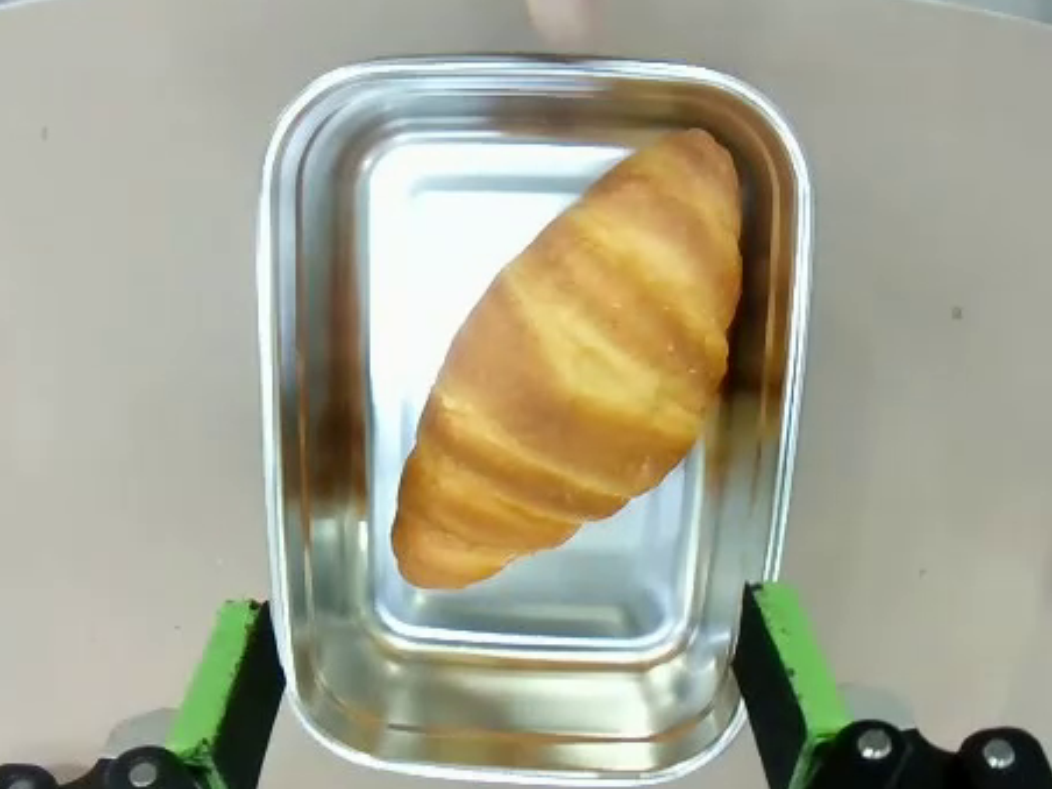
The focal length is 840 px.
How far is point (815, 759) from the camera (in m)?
0.10
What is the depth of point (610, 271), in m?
0.20
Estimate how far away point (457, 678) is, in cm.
25.2
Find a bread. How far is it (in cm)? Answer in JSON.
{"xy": [578, 392], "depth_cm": 19.9}
